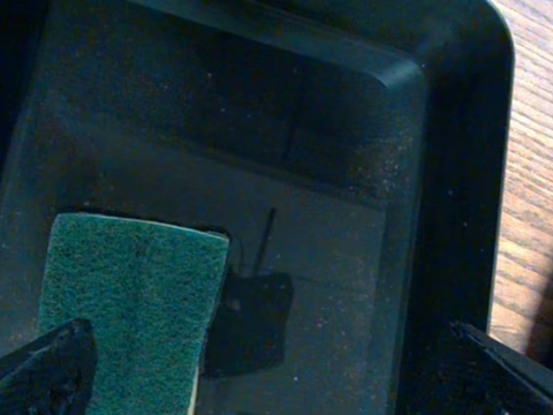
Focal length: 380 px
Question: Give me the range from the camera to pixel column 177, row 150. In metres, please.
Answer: That's 0.152 metres.

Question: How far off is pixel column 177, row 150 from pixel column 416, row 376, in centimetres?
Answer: 14.0 centimetres

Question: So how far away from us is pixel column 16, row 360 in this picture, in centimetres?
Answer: Looks like 6.7 centimetres.

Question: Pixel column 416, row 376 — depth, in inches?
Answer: 6.4 inches, roughly.

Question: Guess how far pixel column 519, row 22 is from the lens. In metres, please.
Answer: 0.212 metres.

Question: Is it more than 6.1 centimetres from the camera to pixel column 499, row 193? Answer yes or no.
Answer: yes

